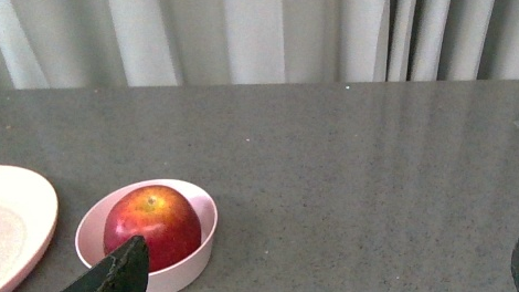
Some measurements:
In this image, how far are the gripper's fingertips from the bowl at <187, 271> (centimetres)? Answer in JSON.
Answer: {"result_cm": 29.3}
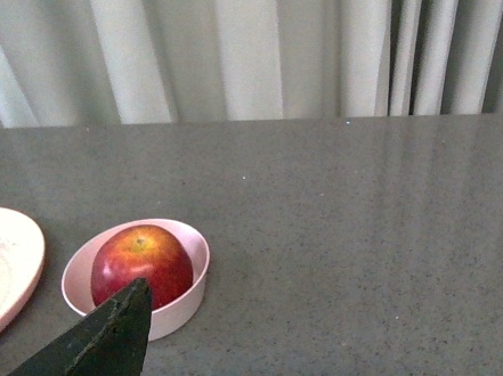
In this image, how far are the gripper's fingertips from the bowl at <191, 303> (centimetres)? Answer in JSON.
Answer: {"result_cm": 29.4}
